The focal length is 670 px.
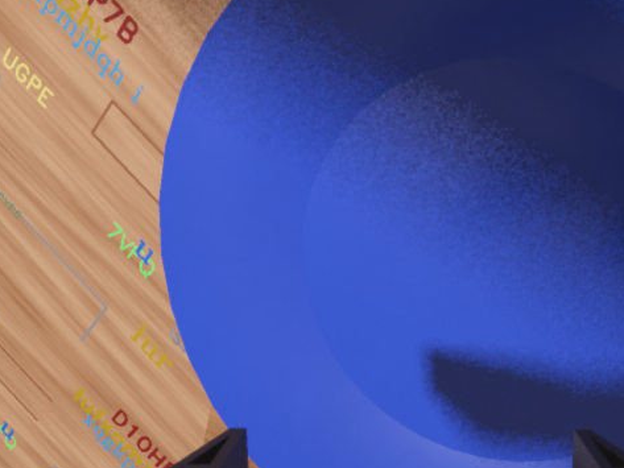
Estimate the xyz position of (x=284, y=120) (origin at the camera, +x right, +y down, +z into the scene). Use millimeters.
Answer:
(-9, -40, 244)

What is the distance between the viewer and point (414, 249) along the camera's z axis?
241 mm

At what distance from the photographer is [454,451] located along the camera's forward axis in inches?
10.05

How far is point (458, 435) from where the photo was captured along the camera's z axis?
9.95 inches

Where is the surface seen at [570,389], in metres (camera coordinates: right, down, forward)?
(0.092, 0.056, 0.229)

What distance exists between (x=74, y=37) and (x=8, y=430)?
21.6cm

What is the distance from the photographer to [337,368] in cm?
26.8

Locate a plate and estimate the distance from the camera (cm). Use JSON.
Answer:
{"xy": [556, 240], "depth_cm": 21.8}

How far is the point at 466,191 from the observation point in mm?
227

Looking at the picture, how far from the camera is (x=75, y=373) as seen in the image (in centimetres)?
34.2

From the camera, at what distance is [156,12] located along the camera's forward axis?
0.269m

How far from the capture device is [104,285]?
0.318 m
